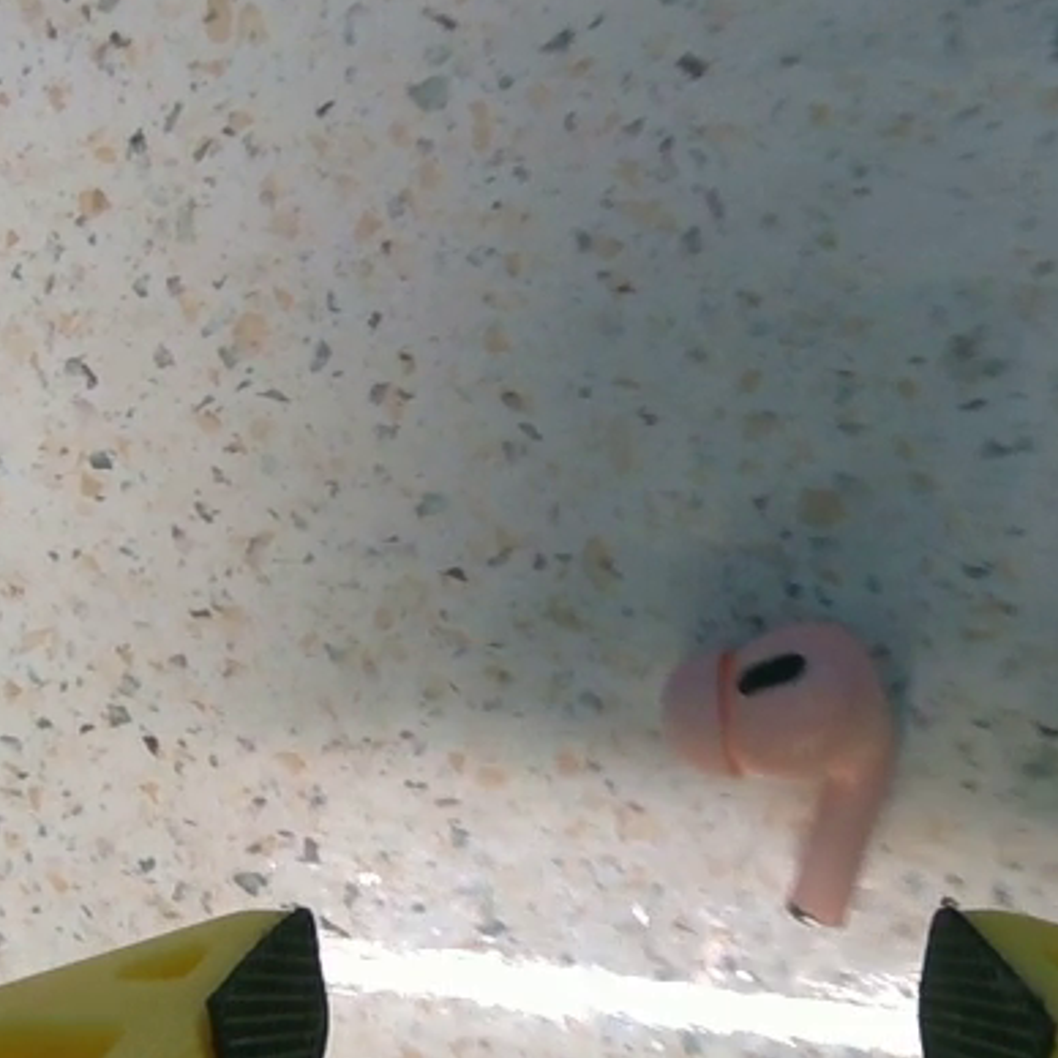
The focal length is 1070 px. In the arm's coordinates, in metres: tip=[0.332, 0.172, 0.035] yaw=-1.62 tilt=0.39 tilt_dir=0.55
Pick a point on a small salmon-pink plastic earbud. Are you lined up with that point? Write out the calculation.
Small salmon-pink plastic earbud: pixel (792, 704)
Going straight down, the gripper lands at: (672, 845)
Gap right in the image ≈ 0.013 m
Gap up in the image ≈ 0.019 m
Image right, in the arm's axes = (cos(yaw), sin(yaw)) = (cos(-1.62), sin(-1.62)) = (-0.049, -0.999)
Image up, in the arm's axes = (-sin(yaw), cos(yaw)) = (0.999, -0.049)
Move = gap right · image right + gap up · image up = 0.013 · (-0.049, -0.999) + 0.019 · (0.999, -0.049) = (0.018, -0.014) m
New position = tip + move = (0.332, 0.172) + (0.018, -0.014) = (0.350, 0.158) m
Distance to move = √(0.018² + (-0.014)²) = 0.023 m
Lined up (within 0.02 m)? 0.023 ≥ 0.02, so no
